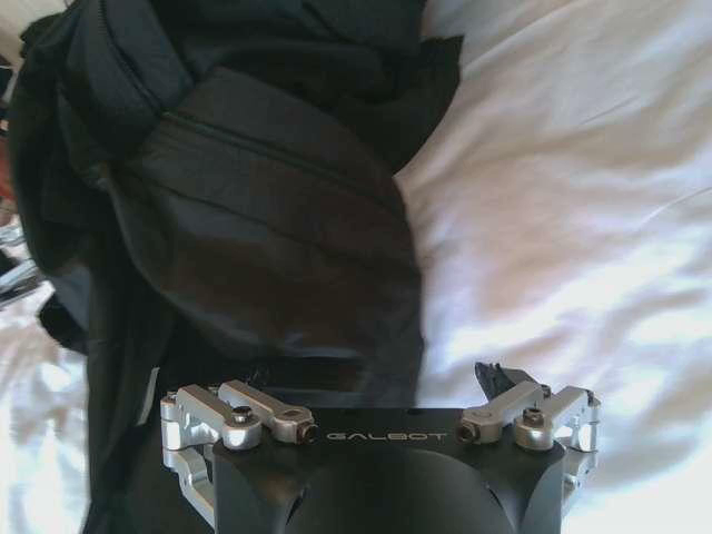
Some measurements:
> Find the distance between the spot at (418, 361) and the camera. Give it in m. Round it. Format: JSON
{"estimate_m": 0.24}
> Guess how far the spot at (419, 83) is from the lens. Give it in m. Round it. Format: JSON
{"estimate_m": 0.35}
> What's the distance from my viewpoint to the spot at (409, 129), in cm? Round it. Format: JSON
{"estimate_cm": 33}
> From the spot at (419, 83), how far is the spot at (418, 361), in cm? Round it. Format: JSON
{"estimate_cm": 23}
